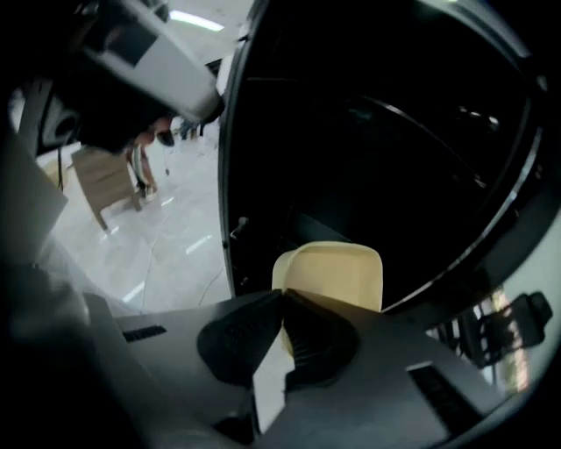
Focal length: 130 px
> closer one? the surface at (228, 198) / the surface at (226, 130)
That's the surface at (226, 130).
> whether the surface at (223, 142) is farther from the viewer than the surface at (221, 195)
no
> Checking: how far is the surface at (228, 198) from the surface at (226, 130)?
Close to 121 millimeters.
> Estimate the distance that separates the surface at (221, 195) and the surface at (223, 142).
~99 millimeters
